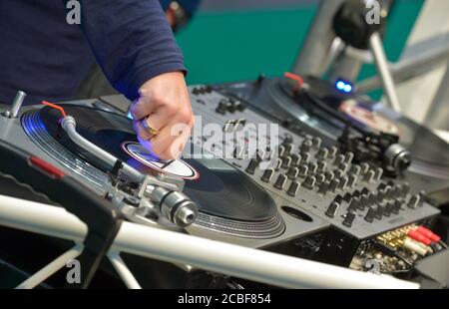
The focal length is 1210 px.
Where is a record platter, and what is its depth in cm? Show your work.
Position in the image: (200, 174)
Edge pixels: (26, 113), (283, 222)
Size in pixels = √((283 - 26)² + (222 - 113)²) = 279 px
Actual size ≈ 32.0 cm
Depth = focal length · actual size / size in pixels = 1210 · 32.0 / 279 = 138.8 cm
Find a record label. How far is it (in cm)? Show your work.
Position in the image: (160, 164)
Edge pixels: (122, 146), (198, 177)
Size in pixels = √((198 - 122)² + (177 - 146)²) = 82 px
Actual size ≈ 9.5 cm
Depth = focal length · actual size / size in pixels = 1210 · 9.5 / 82 = 140.2 cm
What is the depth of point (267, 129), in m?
1.75
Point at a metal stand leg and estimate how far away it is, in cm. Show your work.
Position in the image: (384, 71)
Edge pixels: (372, 34), (396, 111)
Size in pixels = √((396 - 372)² + (111 - 34)²) = 81 px
Actual size ≈ 17.7 cm
Depth = focal length · actual size / size in pixels = 1210 · 17.7 / 81 = 264.4 cm
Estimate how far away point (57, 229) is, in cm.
115.3
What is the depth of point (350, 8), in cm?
241.3
